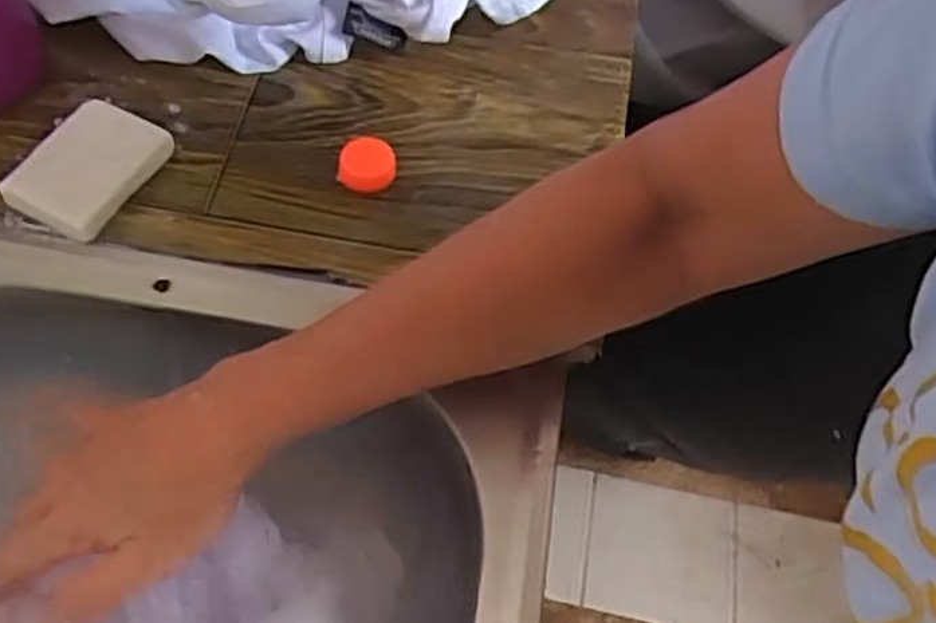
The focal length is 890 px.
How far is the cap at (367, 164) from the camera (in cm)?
50.2
